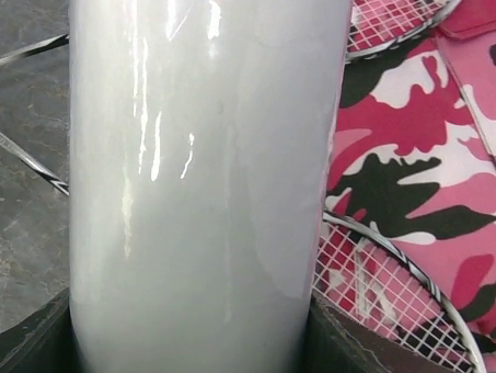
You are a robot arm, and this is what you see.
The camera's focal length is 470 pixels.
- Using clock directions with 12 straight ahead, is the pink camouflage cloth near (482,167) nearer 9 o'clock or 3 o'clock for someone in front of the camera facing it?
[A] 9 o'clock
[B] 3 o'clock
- A
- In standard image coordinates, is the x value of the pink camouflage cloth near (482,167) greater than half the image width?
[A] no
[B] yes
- B
